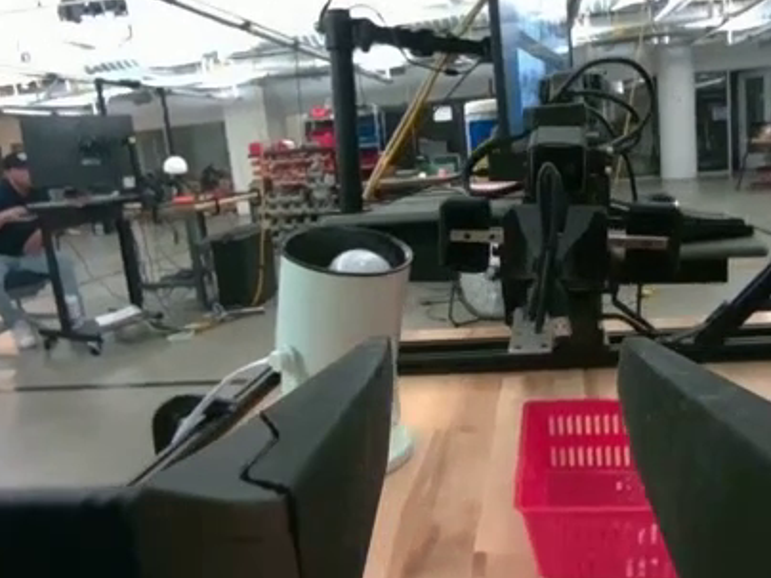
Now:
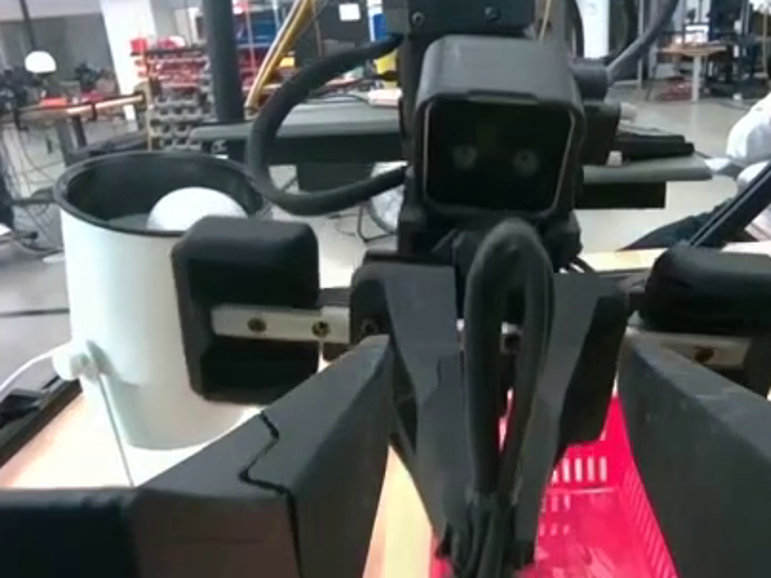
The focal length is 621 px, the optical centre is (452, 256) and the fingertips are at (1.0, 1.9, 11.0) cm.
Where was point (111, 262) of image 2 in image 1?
[314, 296]
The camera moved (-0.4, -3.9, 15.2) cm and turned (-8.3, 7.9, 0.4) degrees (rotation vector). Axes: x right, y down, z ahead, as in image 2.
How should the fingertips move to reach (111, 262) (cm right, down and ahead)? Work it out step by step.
In image 1: (314, 296)
Lens distortion: small
With the camera's turn undone = (314, 296) rotated by (8.3, -7.9, -0.4) degrees = (220, 207)
Parallax in x = 220 - 111 = 109 px
Pixels from centre = 220 - 452 = -232 px
Depth = (focal length × move right - pixels from centre × move ahead) / parallax = (621 × (-0.4) - (-232) × 15.2) / 109 = (-248.4 - (-3526.4)) / 109 = 3278 / 109 = 30.1 cm
Right of the camera ≈ -16.7 cm
Down from the camera ≈ 0.3 cm
From the fingertips = (right, down, depth) - fingertips = (-16.7, 0.3, 30.1) - (1.0, 1.9, 11.0) = (-17.7, -1.6, 19.1) cm
Between the fingers? no
